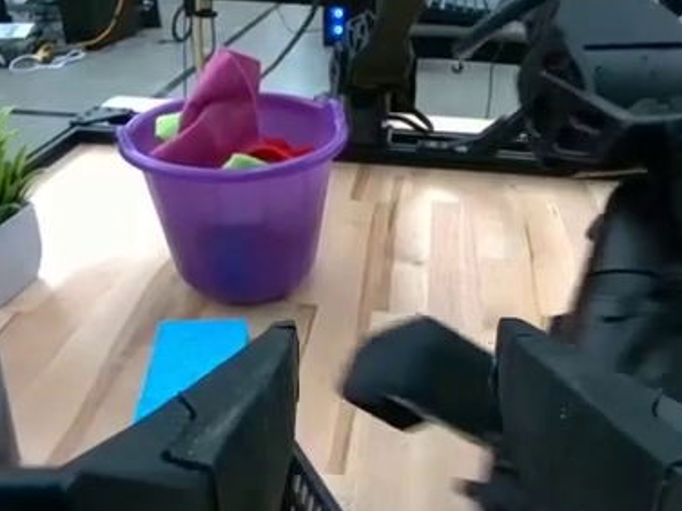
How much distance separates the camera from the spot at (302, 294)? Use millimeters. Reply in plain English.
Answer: The camera is separated from the spot at (302, 294) by 486 millimeters.
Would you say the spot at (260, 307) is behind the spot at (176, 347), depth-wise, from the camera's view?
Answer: yes
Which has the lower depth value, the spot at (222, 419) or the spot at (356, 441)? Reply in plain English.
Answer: The nearer to the camera, of the spot at (222, 419) and the spot at (356, 441), is the spot at (222, 419).
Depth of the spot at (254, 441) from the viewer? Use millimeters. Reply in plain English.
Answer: The spot at (254, 441) lies at roughly 74 millimeters from the camera.
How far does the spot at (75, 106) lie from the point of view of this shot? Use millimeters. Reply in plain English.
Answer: Seen from the camera, the spot at (75, 106) lies at a depth of 3269 millimeters.
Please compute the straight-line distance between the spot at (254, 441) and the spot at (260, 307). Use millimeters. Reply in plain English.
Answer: The spot at (254, 441) and the spot at (260, 307) are 401 millimeters apart.
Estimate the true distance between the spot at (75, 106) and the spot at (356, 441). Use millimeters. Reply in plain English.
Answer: The distance from the spot at (75, 106) to the spot at (356, 441) is 3407 millimeters.
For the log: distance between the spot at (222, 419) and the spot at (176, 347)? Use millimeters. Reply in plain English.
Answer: Going straight from the spot at (222, 419) to the spot at (176, 347) covers 355 millimeters.
